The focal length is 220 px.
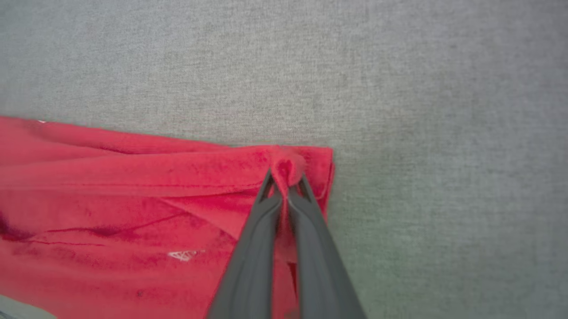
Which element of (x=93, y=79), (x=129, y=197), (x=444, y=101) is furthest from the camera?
(x=93, y=79)

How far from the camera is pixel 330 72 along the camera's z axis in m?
0.127

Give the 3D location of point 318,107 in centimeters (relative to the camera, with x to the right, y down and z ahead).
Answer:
(2.1, -2.9, 12.5)

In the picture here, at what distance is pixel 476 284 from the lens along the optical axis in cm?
10.4

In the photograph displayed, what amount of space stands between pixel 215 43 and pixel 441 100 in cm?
14.2

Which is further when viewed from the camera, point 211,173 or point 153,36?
point 153,36

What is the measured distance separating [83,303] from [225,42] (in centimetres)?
20.3

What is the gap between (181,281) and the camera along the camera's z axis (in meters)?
0.130

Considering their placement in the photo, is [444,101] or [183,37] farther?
[183,37]

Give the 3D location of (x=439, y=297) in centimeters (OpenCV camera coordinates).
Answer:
(8.1, 7.2, 10.7)

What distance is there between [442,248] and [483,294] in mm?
31

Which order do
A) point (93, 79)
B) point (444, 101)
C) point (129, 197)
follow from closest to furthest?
point (444, 101) → point (129, 197) → point (93, 79)

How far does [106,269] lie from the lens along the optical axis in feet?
0.459

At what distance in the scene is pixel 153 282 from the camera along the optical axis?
0.437 ft

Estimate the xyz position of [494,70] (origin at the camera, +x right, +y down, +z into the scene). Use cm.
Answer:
(11.2, -4.6, 10.9)

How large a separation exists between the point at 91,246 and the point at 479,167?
24.3cm

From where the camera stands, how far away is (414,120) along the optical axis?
0.375 feet

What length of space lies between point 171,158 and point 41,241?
0.138 metres

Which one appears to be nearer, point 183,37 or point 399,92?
point 399,92

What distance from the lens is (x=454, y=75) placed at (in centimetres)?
11.3

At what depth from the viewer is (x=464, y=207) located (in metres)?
0.107

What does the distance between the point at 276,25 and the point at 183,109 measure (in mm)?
81

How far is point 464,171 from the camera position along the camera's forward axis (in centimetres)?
10.8
